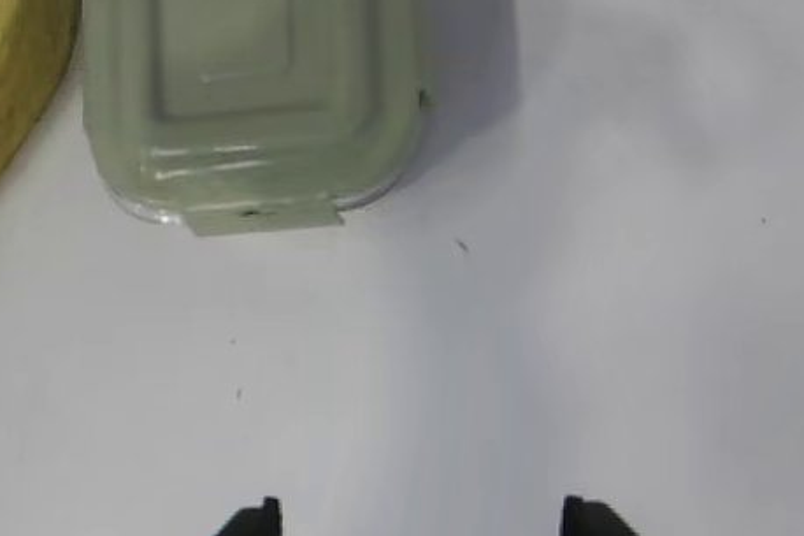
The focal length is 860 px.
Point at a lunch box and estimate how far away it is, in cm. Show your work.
Pixel: (255, 95)
Edge pixels: (83, 112), (425, 112)
Span in pixels = 425 − 83 = 342 px
Actual span ≈ 10.3 cm
Depth = focal length × actual span ÷ span in pixels = 860 × 10.3 ÷ 342 = 25.9 cm
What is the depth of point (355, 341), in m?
0.305
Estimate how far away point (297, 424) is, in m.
0.305
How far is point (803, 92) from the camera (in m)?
0.294
